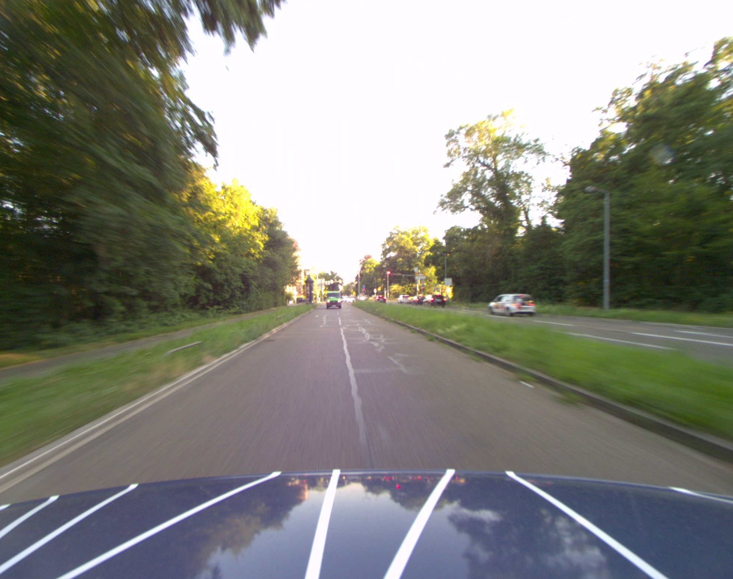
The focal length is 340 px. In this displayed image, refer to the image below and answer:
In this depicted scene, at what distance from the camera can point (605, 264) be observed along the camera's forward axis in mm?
24358

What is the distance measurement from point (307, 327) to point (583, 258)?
1843cm

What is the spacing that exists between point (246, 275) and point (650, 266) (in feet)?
91.0

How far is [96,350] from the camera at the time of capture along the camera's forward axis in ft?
33.9

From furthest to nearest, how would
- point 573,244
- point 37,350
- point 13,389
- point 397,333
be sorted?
point 573,244 > point 397,333 > point 37,350 > point 13,389

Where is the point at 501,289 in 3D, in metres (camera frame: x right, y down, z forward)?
(15.56, 0.06, 41.07)

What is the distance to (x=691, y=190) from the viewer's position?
63.3 ft

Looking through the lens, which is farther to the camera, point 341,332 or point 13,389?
point 341,332

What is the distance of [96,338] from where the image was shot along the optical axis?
11883mm

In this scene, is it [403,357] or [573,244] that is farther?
[573,244]

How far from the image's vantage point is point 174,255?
25.1ft

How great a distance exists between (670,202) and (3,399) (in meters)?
26.8

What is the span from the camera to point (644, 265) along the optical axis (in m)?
21.3

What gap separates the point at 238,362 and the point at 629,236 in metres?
22.5

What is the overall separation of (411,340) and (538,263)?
25.9 m

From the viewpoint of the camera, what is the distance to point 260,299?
35000 millimetres

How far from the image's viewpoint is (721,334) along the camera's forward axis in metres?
13.4

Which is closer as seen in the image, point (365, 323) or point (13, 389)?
point (13, 389)

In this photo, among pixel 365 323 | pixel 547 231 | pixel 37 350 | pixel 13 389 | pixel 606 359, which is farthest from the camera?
pixel 547 231

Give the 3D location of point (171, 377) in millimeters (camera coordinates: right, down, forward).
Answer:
(-3816, 1705, 6190)

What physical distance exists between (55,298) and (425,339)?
40.2 ft

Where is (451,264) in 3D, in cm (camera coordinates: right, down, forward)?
(1230, -360, 5197)

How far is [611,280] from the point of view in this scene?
986 inches
